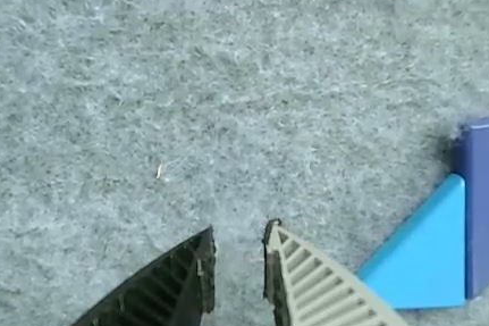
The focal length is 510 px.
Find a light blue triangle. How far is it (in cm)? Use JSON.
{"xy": [416, 272], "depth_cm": 13.2}
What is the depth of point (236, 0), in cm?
13.0
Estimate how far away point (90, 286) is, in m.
0.145
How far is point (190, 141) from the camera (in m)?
0.136
